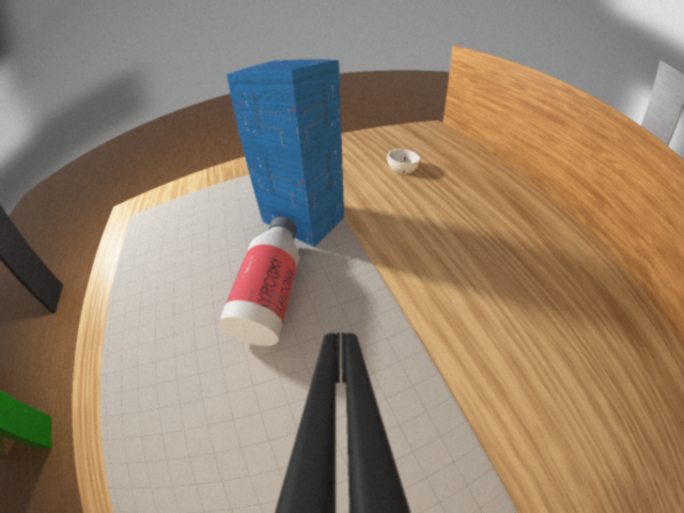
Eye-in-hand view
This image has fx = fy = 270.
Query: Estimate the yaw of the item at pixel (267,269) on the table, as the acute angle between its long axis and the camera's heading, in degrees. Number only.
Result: 8
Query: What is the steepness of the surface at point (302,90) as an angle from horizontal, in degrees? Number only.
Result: 90
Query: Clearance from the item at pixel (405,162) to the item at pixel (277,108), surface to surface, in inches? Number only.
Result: 5.3
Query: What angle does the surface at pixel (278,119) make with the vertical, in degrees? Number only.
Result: 0
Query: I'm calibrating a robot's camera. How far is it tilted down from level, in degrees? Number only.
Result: 48
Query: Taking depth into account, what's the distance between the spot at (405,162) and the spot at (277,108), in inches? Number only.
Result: 9.7
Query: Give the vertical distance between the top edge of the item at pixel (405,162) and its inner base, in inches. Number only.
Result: 0.8
